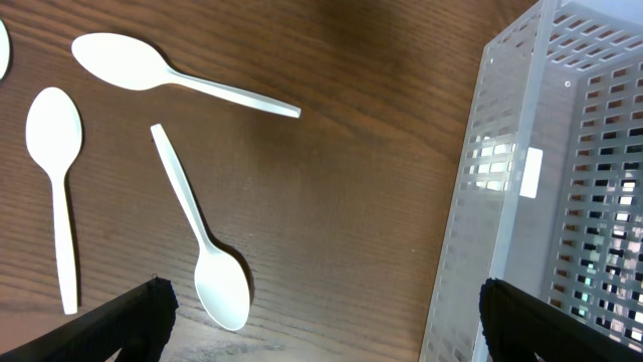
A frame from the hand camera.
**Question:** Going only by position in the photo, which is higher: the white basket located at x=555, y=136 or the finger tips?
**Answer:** The white basket located at x=555, y=136.

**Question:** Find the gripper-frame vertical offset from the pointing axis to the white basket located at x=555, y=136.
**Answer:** 23 millimetres down.

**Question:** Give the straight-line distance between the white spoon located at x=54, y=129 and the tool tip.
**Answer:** Around 262 millimetres.

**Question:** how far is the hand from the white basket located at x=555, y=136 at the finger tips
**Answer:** Around 311 millimetres.

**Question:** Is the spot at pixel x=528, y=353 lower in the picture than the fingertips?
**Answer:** Yes.

